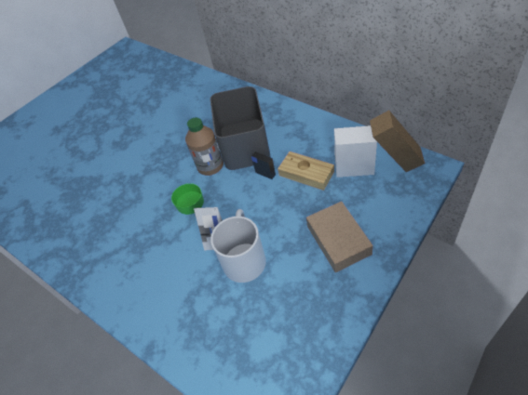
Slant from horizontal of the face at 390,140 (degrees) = 90
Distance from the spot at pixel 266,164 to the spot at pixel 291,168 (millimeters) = 54
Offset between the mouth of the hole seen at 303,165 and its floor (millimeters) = 17
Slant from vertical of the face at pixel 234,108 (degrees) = 0
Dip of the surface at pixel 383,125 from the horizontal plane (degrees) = 33
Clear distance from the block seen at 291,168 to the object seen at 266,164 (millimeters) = 7
